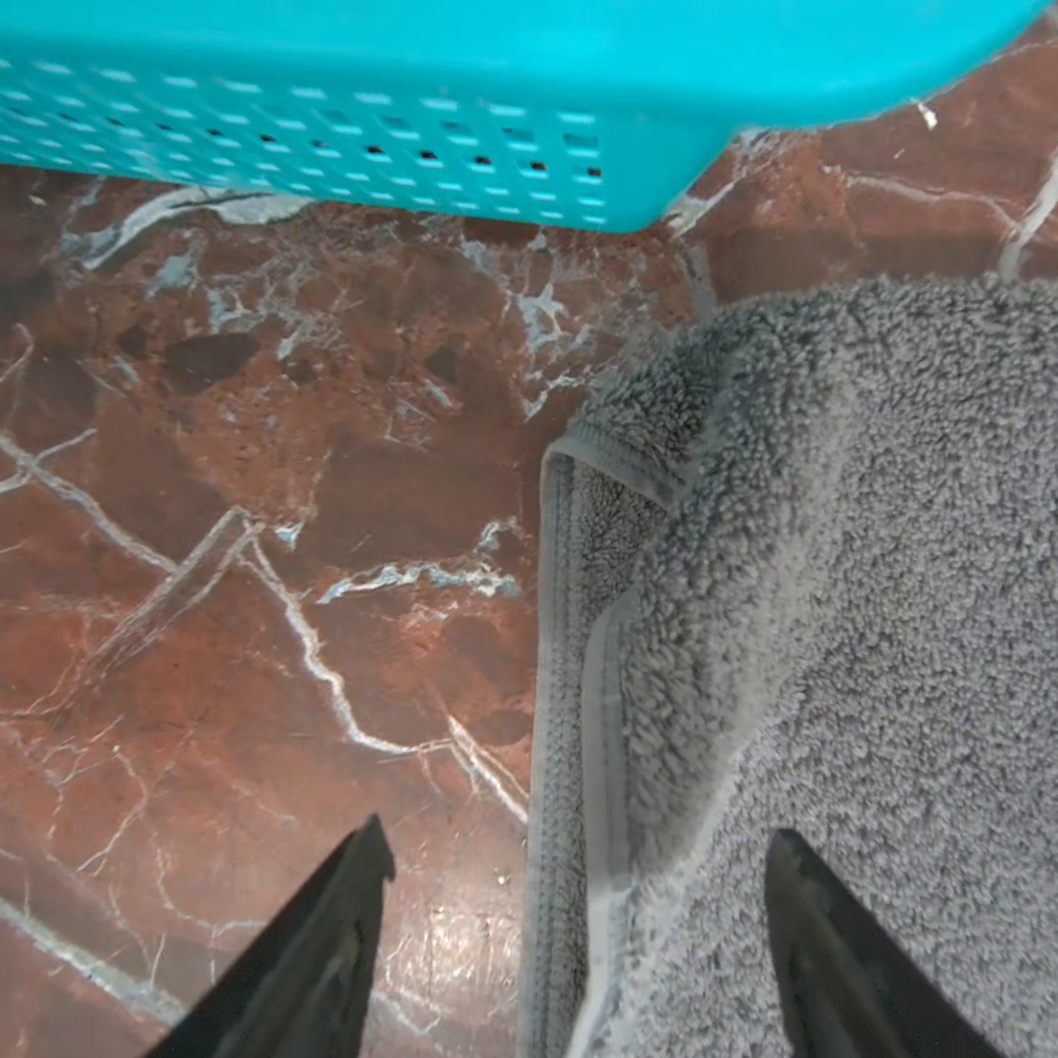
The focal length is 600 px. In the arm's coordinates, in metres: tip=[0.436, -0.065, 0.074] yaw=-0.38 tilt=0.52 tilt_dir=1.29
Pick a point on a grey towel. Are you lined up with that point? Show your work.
Grey towel: pixel (1056, 642)
Spot straight below the gripper: (579, 749)
Gap right in the picture ≈ 0.112 m
Gap up in the picture ≈ 0.027 m
Picture right, in the arm's axes = (cos(yaw), sin(yaw)) = (cos(-0.38), sin(-0.38)) = (0.929, -0.371)
Picture up, in the arm's axes = (-sin(yaw), cos(yaw)) = (0.371, 0.929)
Move = gap right · picture right + gap up · picture up = 0.112 · (0.929, -0.371) + 0.027 · (0.371, 0.929) = (0.114, -0.016) m
New position = tip + move = (0.436, -0.065) + (0.114, -0.016) = (0.550, -0.081) m
Distance to move = √(0.114² + (-0.016)²) = 0.115 m
Lined up (within 0.02 m)? 0.115 ≥ 0.02, so no
